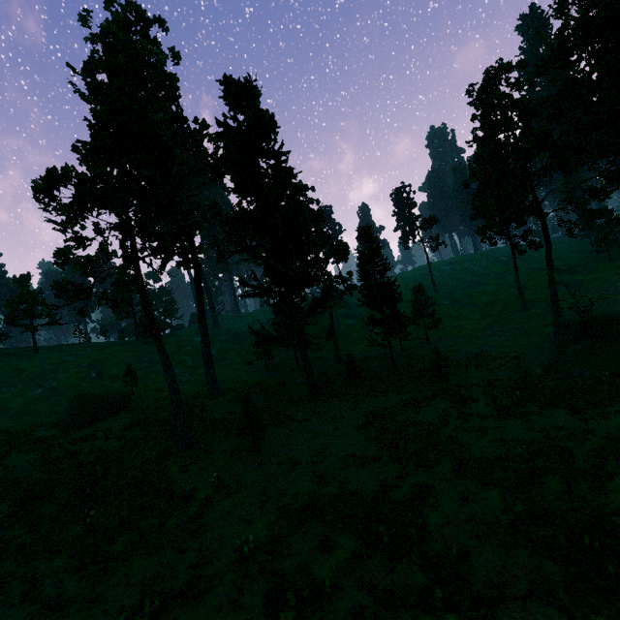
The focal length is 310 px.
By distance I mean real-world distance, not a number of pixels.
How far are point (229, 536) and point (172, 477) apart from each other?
7277mm

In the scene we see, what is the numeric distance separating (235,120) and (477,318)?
148 feet

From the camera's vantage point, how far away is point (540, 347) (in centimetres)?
3228

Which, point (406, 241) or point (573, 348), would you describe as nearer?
point (573, 348)

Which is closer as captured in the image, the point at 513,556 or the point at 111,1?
the point at 513,556

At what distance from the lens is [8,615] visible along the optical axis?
389 inches

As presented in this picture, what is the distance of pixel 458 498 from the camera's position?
12562 mm

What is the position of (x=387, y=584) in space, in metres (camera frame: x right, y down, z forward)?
(2.34, 8.35, 9.42)

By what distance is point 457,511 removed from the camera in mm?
11875

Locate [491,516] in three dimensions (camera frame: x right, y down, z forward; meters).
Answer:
(6.59, 7.50, 11.24)

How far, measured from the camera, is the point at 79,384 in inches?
1517

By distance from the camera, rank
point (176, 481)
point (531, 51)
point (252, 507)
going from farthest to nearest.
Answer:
point (531, 51) → point (176, 481) → point (252, 507)

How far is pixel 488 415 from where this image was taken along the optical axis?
19.4 meters

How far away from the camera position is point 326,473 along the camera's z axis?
16.4 metres

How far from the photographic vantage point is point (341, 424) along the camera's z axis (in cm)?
2303

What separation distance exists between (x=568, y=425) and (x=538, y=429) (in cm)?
141

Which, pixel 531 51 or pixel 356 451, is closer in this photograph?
pixel 356 451

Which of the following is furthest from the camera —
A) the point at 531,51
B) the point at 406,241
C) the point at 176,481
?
the point at 531,51

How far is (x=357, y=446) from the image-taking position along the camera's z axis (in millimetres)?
19094

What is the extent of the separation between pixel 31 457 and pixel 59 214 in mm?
17029

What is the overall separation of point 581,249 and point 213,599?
8764 cm

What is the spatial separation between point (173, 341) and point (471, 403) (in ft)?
177

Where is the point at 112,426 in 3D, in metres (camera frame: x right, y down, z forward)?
(-17.20, 10.18, 27.05)
